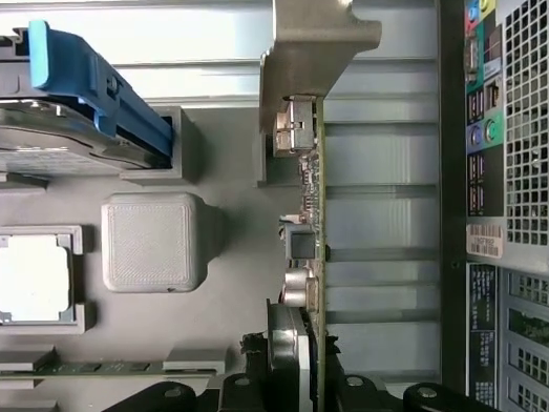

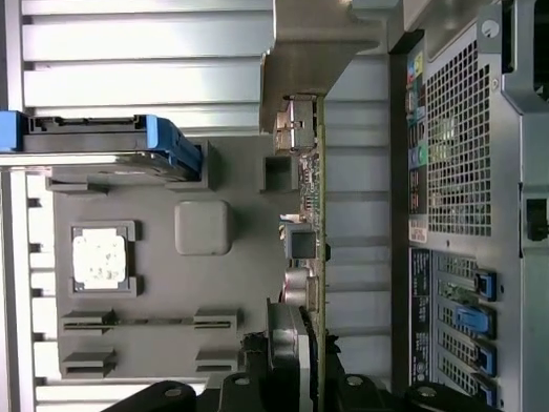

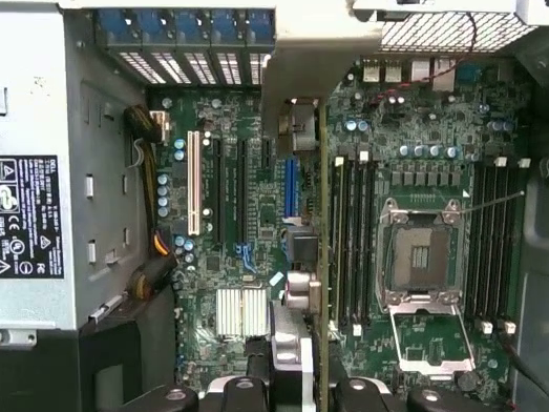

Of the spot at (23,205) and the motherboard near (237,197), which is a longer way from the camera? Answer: My answer is the motherboard near (237,197).
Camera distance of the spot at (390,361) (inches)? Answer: Estimated at 14.6 inches.
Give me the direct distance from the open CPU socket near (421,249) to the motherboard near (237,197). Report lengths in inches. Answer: My estimate is 6.6 inches.
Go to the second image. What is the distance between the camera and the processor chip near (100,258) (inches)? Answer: About 13.3 inches.
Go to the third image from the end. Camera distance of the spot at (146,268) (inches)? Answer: It's about 4.6 inches away.
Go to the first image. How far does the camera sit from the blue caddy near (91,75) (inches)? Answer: About 4.4 inches from the camera.
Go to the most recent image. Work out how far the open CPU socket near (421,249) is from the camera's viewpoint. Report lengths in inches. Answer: About 14.3 inches from the camera.
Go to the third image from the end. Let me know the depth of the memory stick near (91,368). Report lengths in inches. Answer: 9.3 inches.
